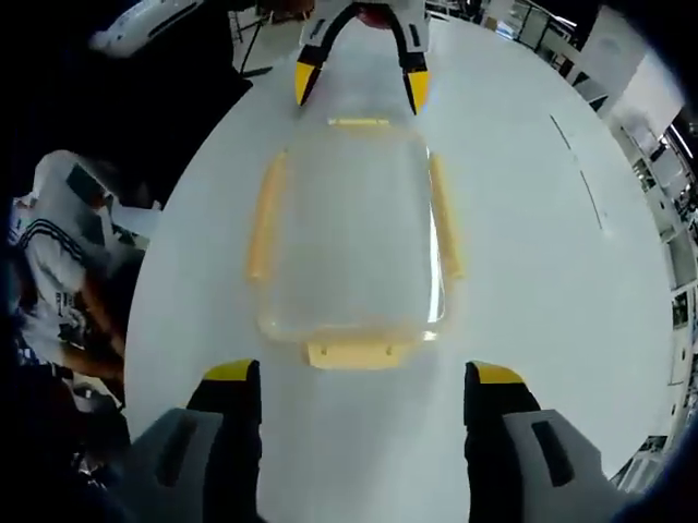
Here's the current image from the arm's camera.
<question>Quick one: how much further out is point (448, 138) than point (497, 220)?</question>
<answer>3.4 centimeters.</answer>
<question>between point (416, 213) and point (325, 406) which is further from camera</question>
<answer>Point (416, 213).</answer>
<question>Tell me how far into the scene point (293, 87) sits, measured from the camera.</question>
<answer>25.5 centimeters.</answer>
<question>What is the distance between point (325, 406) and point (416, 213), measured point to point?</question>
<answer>16.5 centimeters.</answer>
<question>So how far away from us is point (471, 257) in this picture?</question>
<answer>17.3 centimeters.</answer>
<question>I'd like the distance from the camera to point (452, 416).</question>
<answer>13.3 centimeters.</answer>
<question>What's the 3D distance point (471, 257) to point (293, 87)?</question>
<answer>33.0 centimeters.</answer>
